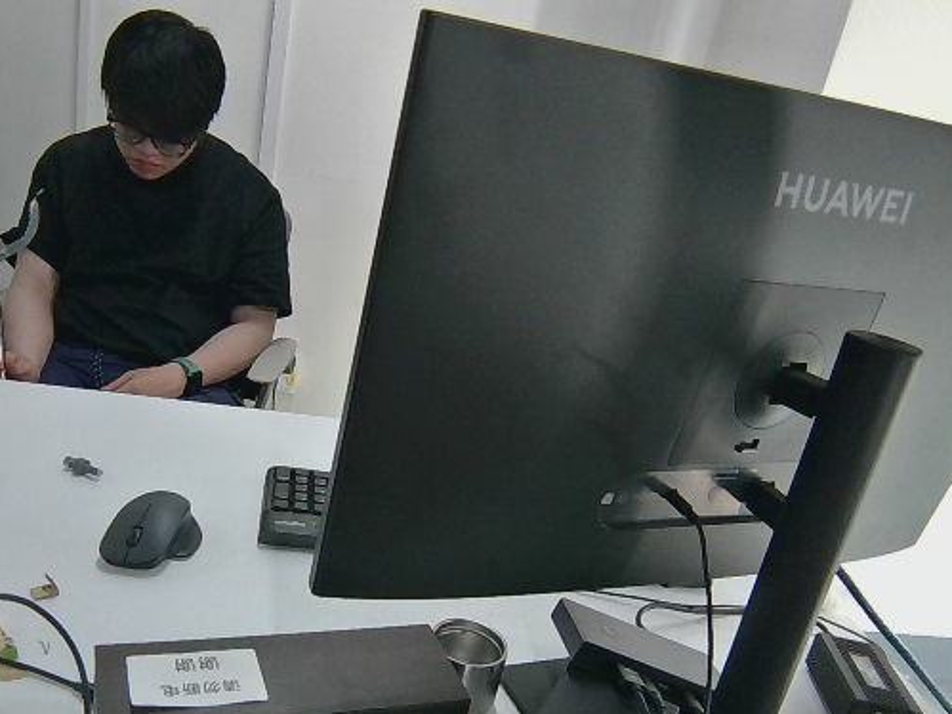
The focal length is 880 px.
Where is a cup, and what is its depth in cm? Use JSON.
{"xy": [476, 650], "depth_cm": 66.2}
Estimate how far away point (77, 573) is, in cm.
72.6
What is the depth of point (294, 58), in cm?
204.0
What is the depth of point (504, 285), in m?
0.44
